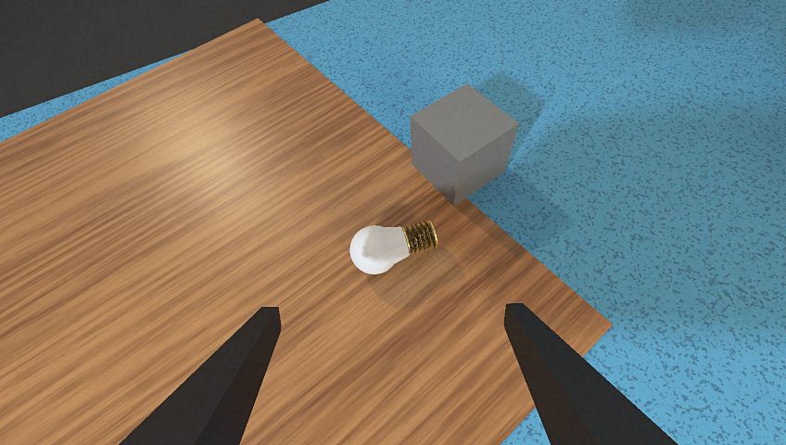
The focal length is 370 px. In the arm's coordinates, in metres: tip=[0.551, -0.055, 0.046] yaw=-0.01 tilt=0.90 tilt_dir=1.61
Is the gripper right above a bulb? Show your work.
Bulb: at (389, 245)
Spot straight below the gripper: (400, 350)
Error right in the image: about -0.002 m
Error up in the image: about 0.041 m
Image right, in the arm's axes = (cos(yaw), sin(yaw)) = (cos(-0.01), sin(-0.01)) = (1.000, -0.010)
Image up, in the arm's axes = (-sin(yaw), cos(yaw)) = (0.010, 1.000)
Move = error right * image right + error up * image up = -0.002 * (1.000, -0.010) + 0.041 * (0.010, 1.000) = (-0.002, 0.041) m
Goal = tip + move = (0.551, -0.055) + (-0.002, 0.041) = (0.549, -0.014) m
Length of the move = sqrt((-0.002)^2 + 0.041^2) = 0.041 m
Lined up (within 0.02 m)? 0.041 >= 0.02, so no
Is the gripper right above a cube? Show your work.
Cube: at (461, 143)
Spot straight below the gripper: (400, 350)
Error right in the image: about 0.031 m
Error up in the image: about 0.082 m
Image right, in the arm's axes = (cos(yaw), sin(yaw)) = (cos(-0.01), sin(-0.01)) = (1.000, -0.010)
Image up, in the arm's axes = (-sin(yaw), cos(yaw)) = (0.010, 1.000)
Move = error right * image right + error up * image up = 0.031 * (1.000, -0.010) + 0.082 * (0.010, 1.000) = (0.032, 0.082) m
Goal = tip + move = (0.551, -0.055) + (0.032, 0.082) = (0.583, 0.027) m
Length of the move = sqrt(0.032^2 + 0.082^2) = 0.088 m
Lined up (within 0.02 m)? 0.088 >= 0.02, so no
